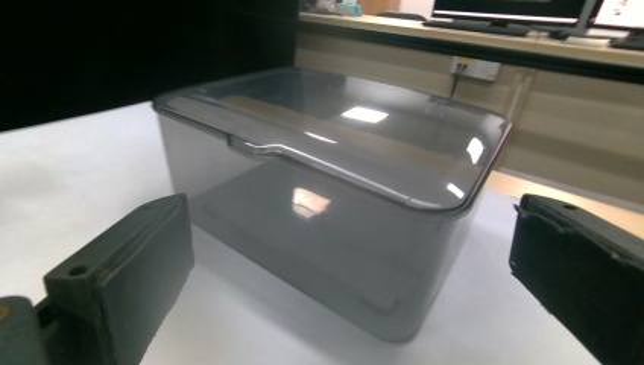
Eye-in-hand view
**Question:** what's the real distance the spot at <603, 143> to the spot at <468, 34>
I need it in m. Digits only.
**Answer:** 0.639

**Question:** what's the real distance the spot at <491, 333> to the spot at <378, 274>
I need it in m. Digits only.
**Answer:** 0.090

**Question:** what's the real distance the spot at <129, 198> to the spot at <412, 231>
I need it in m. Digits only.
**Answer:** 0.267

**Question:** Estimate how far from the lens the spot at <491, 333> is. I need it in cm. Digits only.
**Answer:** 20.6

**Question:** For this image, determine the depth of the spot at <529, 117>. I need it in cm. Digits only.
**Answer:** 126.9

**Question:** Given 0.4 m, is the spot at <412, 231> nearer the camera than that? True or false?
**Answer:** true

